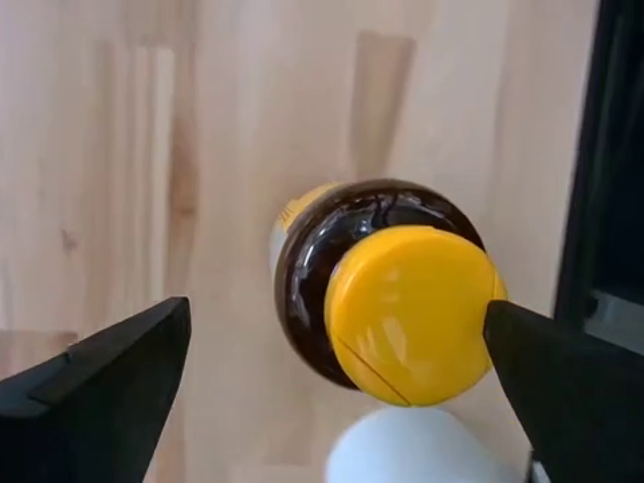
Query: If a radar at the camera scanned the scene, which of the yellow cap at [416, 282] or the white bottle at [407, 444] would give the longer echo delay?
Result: the white bottle
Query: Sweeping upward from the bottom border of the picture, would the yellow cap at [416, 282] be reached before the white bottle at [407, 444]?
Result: no
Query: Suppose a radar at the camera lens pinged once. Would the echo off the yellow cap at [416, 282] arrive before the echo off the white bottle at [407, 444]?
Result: yes
